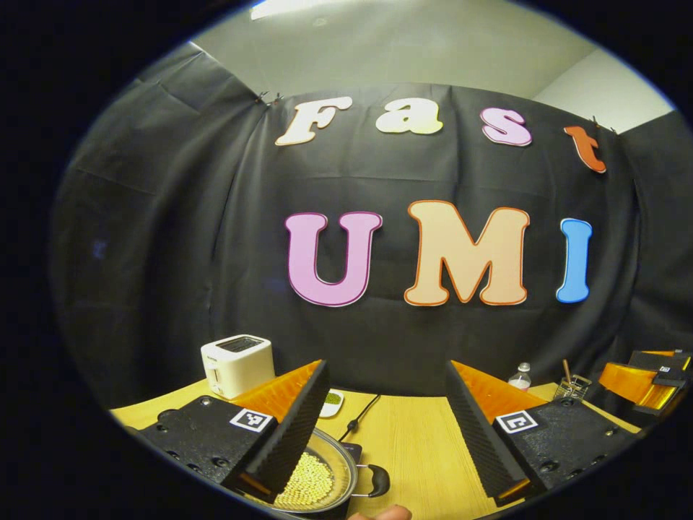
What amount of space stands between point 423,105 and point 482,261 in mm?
606

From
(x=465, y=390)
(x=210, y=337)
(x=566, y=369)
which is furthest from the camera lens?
(x=210, y=337)

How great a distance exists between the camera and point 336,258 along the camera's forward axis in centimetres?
61.3

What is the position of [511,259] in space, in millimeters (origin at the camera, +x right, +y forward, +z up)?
(413, 475, 2)

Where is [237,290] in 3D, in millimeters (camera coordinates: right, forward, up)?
(-369, 711, -113)

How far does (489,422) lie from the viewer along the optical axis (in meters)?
0.058

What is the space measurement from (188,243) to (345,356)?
0.637 metres

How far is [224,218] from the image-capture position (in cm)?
72.7

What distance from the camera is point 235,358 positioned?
45.0 cm

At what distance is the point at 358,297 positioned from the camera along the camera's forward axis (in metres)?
0.590

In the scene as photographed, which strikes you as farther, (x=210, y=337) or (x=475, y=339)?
(x=210, y=337)

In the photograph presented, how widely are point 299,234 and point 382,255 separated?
245 millimetres

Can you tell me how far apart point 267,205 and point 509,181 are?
2.373 ft

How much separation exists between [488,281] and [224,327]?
85.0 centimetres

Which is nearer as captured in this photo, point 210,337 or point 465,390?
point 465,390

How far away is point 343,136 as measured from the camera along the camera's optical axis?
634 mm

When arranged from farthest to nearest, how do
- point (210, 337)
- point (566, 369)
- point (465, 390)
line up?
1. point (210, 337)
2. point (566, 369)
3. point (465, 390)

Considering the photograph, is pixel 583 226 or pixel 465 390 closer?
pixel 465 390

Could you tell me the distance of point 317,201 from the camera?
636mm

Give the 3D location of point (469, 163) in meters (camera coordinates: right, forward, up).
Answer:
(0.326, 0.518, 0.308)

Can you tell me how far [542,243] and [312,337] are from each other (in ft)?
2.346

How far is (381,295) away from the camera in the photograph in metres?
0.574

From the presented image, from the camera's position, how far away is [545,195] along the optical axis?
0.447 m
